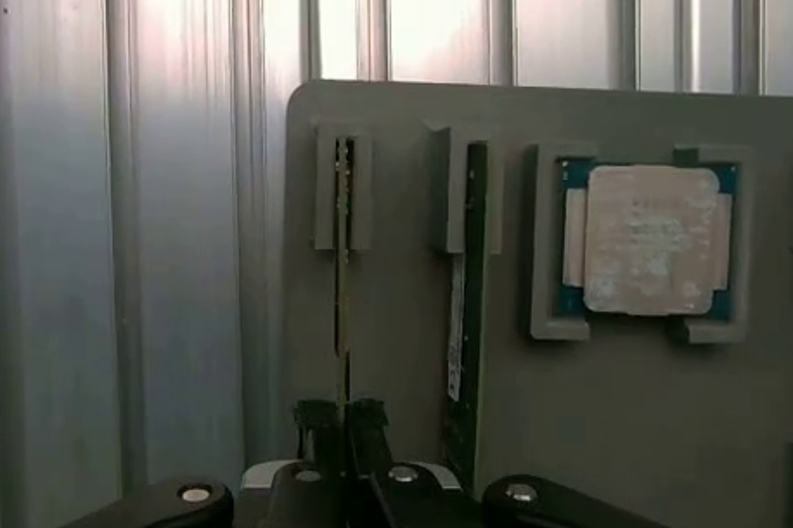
In reality, the square chip is 1.6 inches wide.
Measured in 3D, the distance from the grey holder near (620, 437) to the square chip near (650, 238) is 2.5 inches.
